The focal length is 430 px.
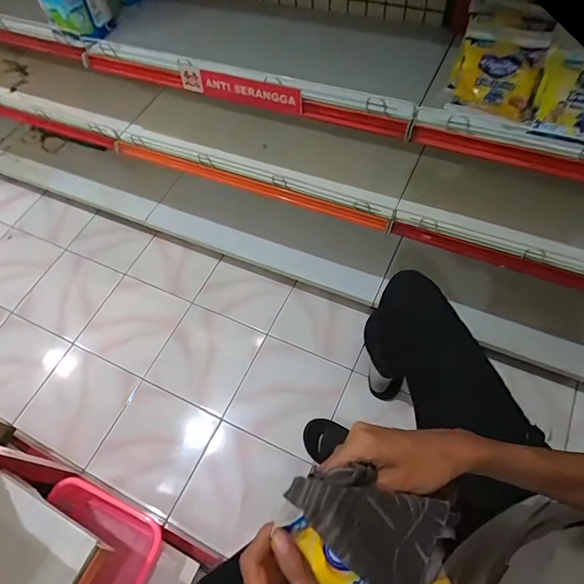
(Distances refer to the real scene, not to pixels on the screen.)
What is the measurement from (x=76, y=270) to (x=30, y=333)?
0.262 m

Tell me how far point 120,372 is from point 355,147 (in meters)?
0.963

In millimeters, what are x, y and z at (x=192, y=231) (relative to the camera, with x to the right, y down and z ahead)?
(-335, -204, 1459)

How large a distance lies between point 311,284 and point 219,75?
0.634m

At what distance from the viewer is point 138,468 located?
121.1cm

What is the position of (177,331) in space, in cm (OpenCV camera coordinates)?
(-37.9, 13.1, 142.7)

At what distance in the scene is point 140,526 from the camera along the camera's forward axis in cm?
104.8

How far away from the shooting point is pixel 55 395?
127.3 cm

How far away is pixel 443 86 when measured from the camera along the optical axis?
2.741 feet

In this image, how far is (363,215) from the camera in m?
1.050

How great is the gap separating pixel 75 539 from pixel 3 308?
102.8cm

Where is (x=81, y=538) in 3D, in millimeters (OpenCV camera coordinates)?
(-377, 442, 775)

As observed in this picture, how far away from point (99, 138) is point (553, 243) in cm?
125.8

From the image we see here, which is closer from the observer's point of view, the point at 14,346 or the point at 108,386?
the point at 108,386

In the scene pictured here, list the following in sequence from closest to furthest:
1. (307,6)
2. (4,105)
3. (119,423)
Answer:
(307,6)
(119,423)
(4,105)

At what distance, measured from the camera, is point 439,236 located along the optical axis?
3.272 ft

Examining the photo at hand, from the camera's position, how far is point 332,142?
47.68 inches

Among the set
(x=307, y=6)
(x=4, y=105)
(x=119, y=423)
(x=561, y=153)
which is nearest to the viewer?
(x=561, y=153)

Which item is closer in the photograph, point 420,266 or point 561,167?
point 561,167

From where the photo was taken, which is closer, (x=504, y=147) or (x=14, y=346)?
(x=504, y=147)

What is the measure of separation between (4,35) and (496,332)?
158.0 cm

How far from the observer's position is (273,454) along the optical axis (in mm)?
1190

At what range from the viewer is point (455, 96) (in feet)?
2.702
